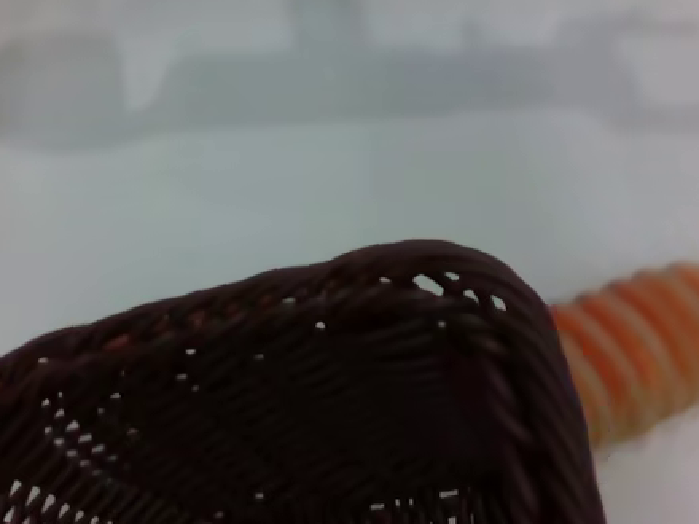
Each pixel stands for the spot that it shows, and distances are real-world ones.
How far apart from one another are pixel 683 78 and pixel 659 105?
0.03 meters

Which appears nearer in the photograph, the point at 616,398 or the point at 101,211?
the point at 616,398

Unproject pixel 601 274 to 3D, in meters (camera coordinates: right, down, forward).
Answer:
(0.121, 0.006, 0.473)

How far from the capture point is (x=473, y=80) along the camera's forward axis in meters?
0.55

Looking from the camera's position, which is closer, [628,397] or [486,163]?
[628,397]

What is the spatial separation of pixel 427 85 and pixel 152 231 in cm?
18.3

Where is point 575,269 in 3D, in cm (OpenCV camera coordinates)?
(10.9, 0.4, 47.3)

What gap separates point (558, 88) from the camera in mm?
551

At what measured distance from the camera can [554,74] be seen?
0.56m

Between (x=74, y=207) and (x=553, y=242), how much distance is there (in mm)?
234

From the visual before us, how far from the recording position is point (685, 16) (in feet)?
1.99

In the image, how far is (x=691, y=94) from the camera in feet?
1.85

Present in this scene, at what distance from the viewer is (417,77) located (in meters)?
0.54

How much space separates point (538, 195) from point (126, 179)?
209 mm

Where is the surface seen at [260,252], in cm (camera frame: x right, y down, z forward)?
(-4.2, -0.4, 45.4)

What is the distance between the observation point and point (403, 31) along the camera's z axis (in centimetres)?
56.5

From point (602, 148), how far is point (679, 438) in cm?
17.1

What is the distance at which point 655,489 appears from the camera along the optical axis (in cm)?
40.7

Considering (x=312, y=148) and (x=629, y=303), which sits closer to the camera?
(x=629, y=303)

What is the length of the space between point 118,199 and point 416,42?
205 millimetres

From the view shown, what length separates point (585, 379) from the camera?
38.5cm
